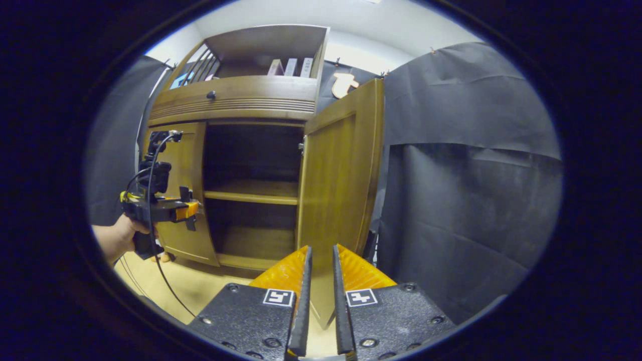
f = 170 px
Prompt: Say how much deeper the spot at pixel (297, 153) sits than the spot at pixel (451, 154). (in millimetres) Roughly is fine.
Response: ~259mm

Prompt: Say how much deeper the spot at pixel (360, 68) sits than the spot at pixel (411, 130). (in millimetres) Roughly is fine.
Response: ~285mm

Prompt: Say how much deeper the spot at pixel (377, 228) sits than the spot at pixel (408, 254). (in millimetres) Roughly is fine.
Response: ~505mm

